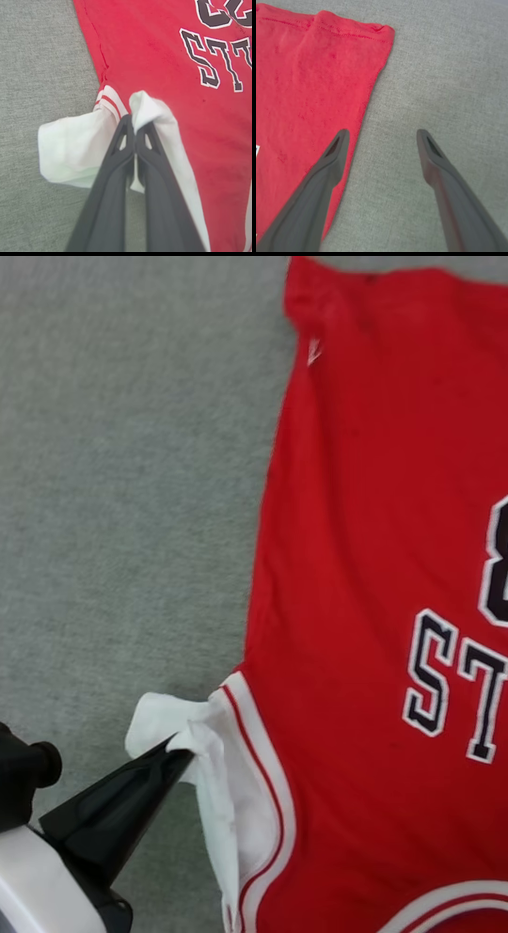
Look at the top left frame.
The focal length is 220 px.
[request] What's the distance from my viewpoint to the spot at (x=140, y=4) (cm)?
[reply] 21.7 cm
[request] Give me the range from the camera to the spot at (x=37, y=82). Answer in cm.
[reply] 17.1 cm
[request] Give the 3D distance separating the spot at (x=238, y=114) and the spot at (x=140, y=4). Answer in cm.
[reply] 15.2 cm
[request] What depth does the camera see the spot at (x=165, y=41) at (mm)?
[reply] 212 mm
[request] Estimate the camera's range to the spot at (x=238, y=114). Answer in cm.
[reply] 21.3 cm
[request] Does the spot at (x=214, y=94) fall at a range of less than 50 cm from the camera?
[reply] Yes
